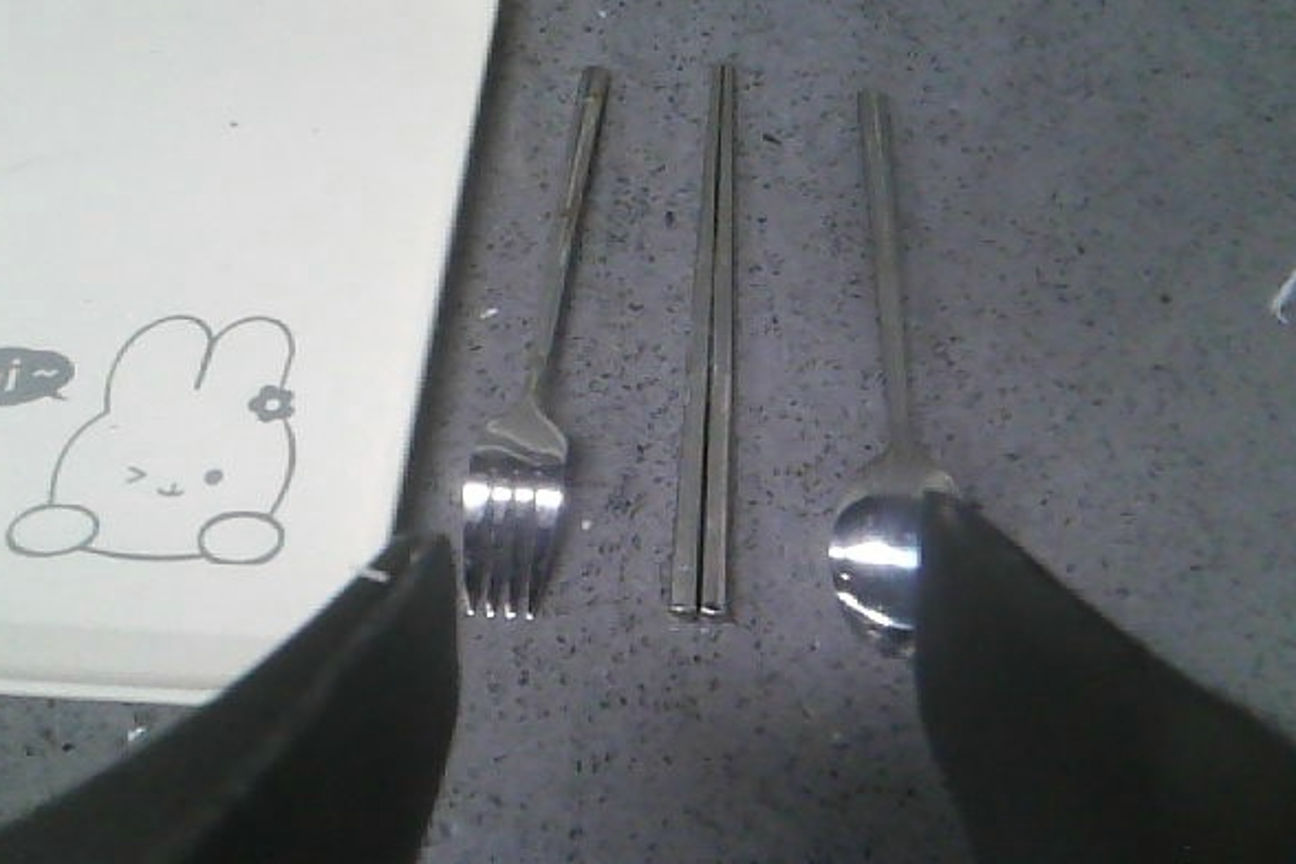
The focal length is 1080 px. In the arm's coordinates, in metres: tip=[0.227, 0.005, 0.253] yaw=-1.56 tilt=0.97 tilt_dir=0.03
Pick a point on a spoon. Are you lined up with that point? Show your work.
Spoon: at (871, 554)
Going straight down, the gripper lands at: (721, 847)
Offset right in the picture ≈ 0.040 m
Offset up in the picture ≈ 0.065 m
Picture right, in the arm's axes = (cos(yaw), sin(yaw)) = (cos(-1.56), sin(-1.56)) = (0.011, -1.000)
Picture up, in the arm's axes = (-sin(yaw), cos(yaw)) = (1.000, 0.011)
Move = offset right * picture right + offset up * picture up = 0.040 * (0.011, -1.000) + 0.065 * (1.000, 0.011) = (0.065, -0.039) m
Target = tip + move = (0.227, 0.005) + (0.065, -0.039) = (0.292, -0.034) m
Length of the move = sqrt(0.065^2 + (-0.039)^2) = 0.076 m
Lined up (within 0.02 m)? 0.076 >= 0.02, so no
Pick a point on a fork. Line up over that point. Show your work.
Fork: at (514, 488)
Going straight down, the gripper lands at: (721, 847)
Offset right in the picture ≈ -0.050 m
Offset up in the picture ≈ 0.084 m
Picture right, in the arm's axes = (cos(yaw), sin(yaw)) = (cos(-1.56), sin(-1.56)) = (0.011, -1.000)
Picture up, in the arm's axes = (-sin(yaw), cos(yaw)) = (1.000, 0.011)
Move = offset right * picture right + offset up * picture up = -0.050 * (0.011, -1.000) + 0.084 * (1.000, 0.011) = (0.083, 0.051) m
Target = tip + move = (0.227, 0.005) + (0.083, 0.051) = (0.310, 0.056) m
Length of the move = sqrt(0.083^2 + 0.051^2) = 0.097 m
Lined up already (within 0.02 m)? 0.097 >= 0.02, so no
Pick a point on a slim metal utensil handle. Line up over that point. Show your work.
Slim metal utensil handle: at (594, 87)
Going straight down, the gripper lands at: (721, 847)
Offset right in the picture ≈ -0.034 m
Offset up in the picture ≈ 0.226 m
Picture right, in the arm's axes = (cos(yaw), sin(yaw)) = (cos(-1.56), sin(-1.56)) = (0.011, -1.000)
Picture up, in the arm's axes = (-sin(yaw), cos(yaw)) = (1.000, 0.011)
Move = offset right * picture right + offset up * picture up = -0.034 * (0.011, -1.000) + 0.226 * (1.000, 0.011) = (0.226, 0.036) m
Target = tip + move = (0.227, 0.005) + (0.226, 0.036) = (0.453, 0.041) m
Length of the move = sqrt(0.226^2 + 0.036^2) = 0.229 m
Lined up already (within 0.02 m)? 0.229 >= 0.02, so no
